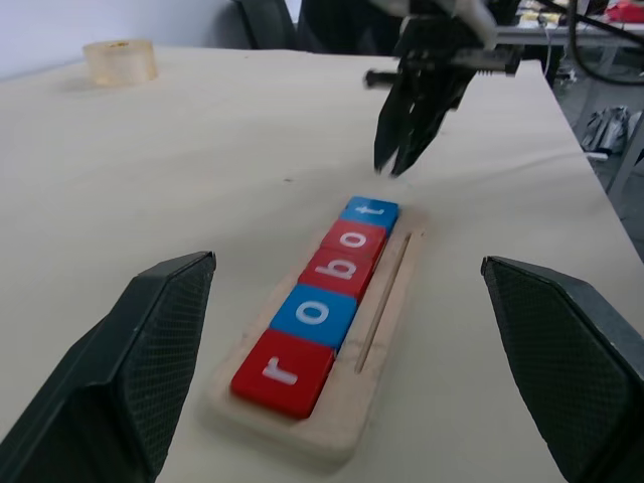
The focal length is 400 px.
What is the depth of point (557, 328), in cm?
7.1
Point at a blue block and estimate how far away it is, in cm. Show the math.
Location: (314, 314)
Edge pixels: (284, 303), (349, 325)
Size in the image = sqrt((349 - 284)^2 + (325 - 303)^2) = 69 px
Actual size: about 3.1 cm
Depth = focal length * actual size / size in the image = 400 * 3.1 / 69 = 18.0 cm
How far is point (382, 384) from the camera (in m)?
0.153
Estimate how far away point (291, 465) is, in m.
0.128
